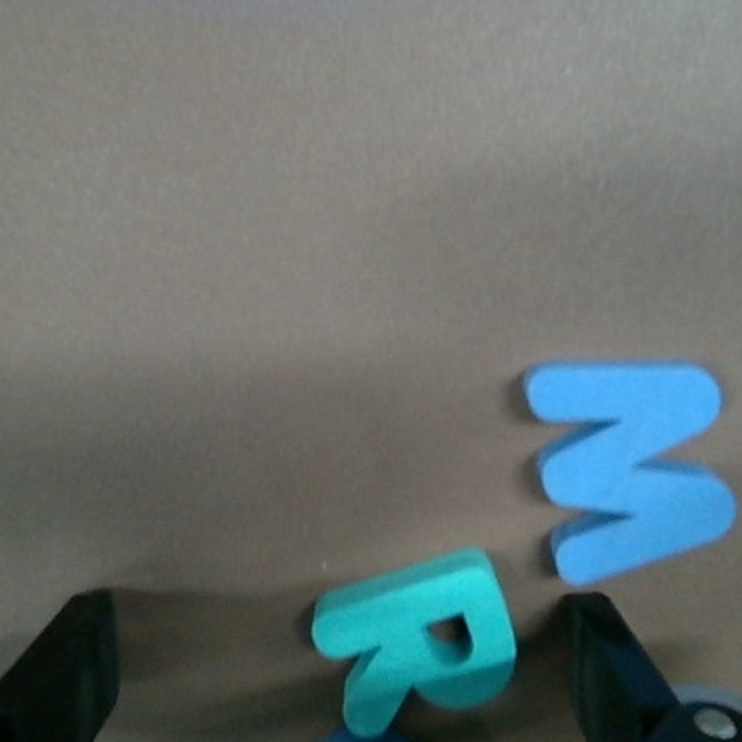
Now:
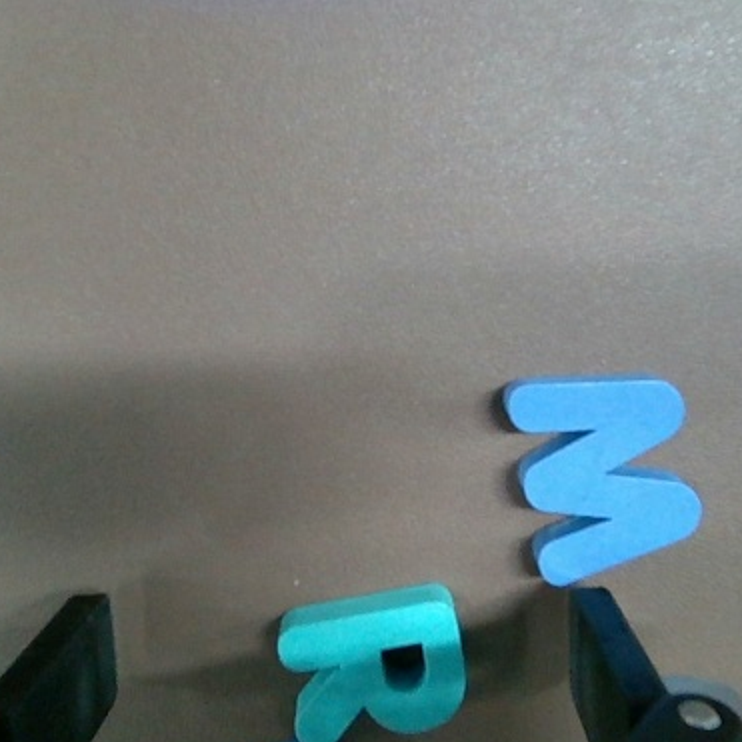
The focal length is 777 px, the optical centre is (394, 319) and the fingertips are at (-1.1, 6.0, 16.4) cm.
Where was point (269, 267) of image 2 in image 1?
[279, 257]
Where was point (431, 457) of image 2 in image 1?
[446, 445]
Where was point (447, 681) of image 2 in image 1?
[495, 649]
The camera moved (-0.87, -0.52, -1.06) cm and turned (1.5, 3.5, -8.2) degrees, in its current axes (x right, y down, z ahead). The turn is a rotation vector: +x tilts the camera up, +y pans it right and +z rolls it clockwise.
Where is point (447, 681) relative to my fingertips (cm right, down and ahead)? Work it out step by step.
In image 1: (495, 649)
Lens distortion: small
Without the rotation = (495, 649) rotated by (-1.5, -3.5, 8.2) degrees = (398, 680)
Parallax in x = 398 - 447 = -49 px
Pixels from centre = 398 - 394 = 4 px
Depth = (focal length · move right - pixels from centre · move ahead) / parallax = (777 · (-0.87) - 4 · (-1.06)) / (-49) = (-675.99 - (-4.24)) / (-49) = -671.75 / (-49) = 13.7 cm
Right of the camera = (x - centre x) · depth / focal length = (447 - 394) · 13.7 / 777 = 0.9 cm
Down from the camera = (y - centre y) · depth / focal length = (681 - 319) · 13.7 / 777 = 6.4 cm
Offset = (right, down, depth) - fingertips = (0.9, 6.4, 13.7) - (-1.1, 6.0, 16.4) = (2.0, 0.4, -2.7) cm
Would closing now pinch that exact spot? maybe
